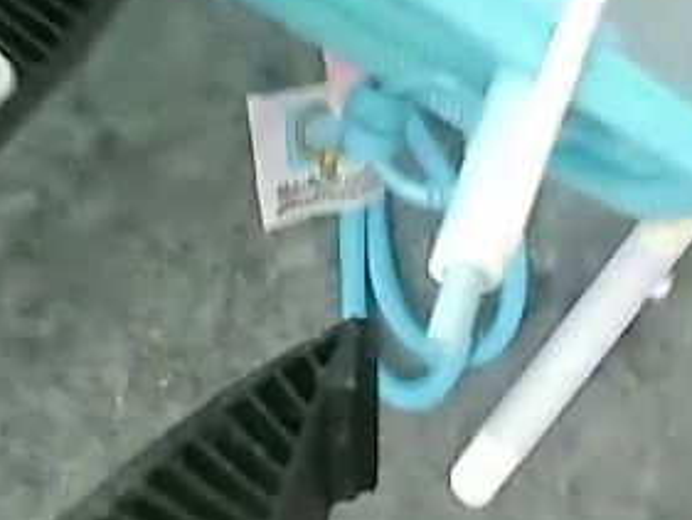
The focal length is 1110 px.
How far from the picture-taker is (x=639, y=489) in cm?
25.9

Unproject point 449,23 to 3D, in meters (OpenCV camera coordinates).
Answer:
(0.017, -0.040, 0.184)

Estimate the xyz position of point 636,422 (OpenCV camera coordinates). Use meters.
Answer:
(0.068, 0.038, 0.257)

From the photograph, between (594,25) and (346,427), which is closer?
(346,427)

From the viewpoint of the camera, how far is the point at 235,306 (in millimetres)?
258

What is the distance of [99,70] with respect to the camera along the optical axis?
0.822 ft

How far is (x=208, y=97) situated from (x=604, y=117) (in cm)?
9.9

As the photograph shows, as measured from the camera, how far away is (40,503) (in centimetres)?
26.7

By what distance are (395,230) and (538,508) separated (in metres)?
0.07

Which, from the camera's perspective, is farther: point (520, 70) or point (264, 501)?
point (520, 70)

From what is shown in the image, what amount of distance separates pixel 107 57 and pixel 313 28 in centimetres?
6.0

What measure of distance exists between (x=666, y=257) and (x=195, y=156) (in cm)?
10.7

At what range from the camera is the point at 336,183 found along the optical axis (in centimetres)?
25.1

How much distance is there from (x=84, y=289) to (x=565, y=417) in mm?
113

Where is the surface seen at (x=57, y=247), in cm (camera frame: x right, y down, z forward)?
(-6.4, -0.3, 25.7)

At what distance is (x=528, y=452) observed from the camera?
258 mm

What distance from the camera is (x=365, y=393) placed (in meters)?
0.12

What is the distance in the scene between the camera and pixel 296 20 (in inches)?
8.36

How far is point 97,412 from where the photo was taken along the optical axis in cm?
26.3

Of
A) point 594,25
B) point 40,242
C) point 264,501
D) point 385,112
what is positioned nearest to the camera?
point 264,501

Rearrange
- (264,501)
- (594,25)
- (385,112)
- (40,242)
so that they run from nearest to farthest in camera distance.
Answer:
(264,501)
(594,25)
(385,112)
(40,242)

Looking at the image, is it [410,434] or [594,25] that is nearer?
[594,25]

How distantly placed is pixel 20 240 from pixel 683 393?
15.5 centimetres
